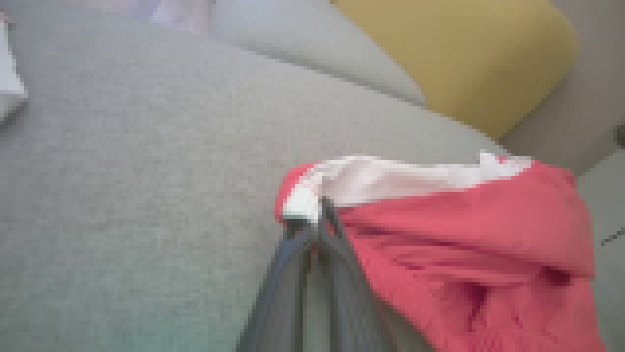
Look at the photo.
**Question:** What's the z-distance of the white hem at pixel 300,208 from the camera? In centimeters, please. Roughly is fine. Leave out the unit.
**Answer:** 9

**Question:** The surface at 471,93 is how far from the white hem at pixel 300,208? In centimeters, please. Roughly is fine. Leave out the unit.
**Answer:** 77

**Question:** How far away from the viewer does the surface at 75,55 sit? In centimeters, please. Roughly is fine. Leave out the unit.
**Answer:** 14

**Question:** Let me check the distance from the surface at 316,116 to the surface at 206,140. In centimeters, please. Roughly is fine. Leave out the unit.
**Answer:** 11

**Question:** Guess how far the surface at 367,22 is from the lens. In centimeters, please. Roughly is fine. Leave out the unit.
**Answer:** 104

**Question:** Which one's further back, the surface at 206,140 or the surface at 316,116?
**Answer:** surface at 316,116

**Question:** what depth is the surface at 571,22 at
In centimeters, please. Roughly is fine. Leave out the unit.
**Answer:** 67

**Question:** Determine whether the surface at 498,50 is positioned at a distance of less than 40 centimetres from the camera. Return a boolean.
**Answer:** false

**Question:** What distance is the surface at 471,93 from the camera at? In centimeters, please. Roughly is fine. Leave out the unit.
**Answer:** 66

